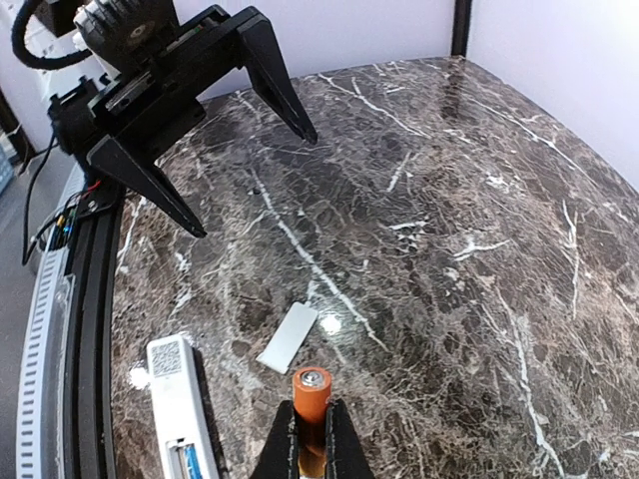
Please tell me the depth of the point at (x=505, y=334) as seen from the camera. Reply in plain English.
Along the camera's viewing axis, the point at (x=505, y=334) is 25.3 cm out.
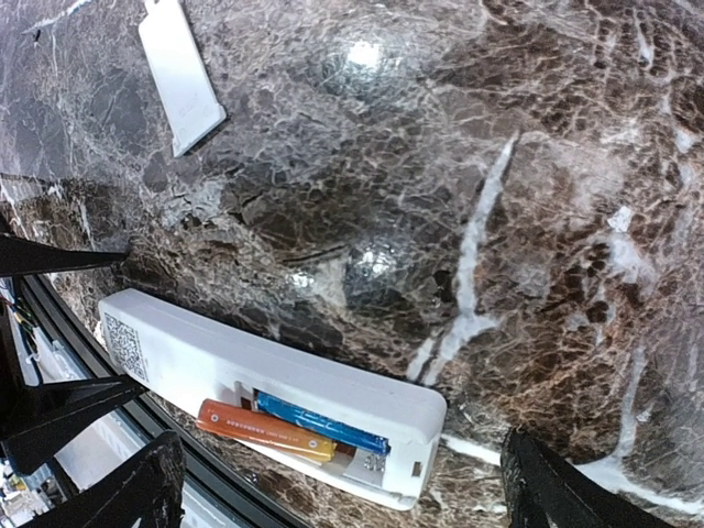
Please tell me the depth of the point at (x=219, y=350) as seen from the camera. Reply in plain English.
Along the camera's viewing axis, the point at (x=219, y=350) is 11.4 cm out.
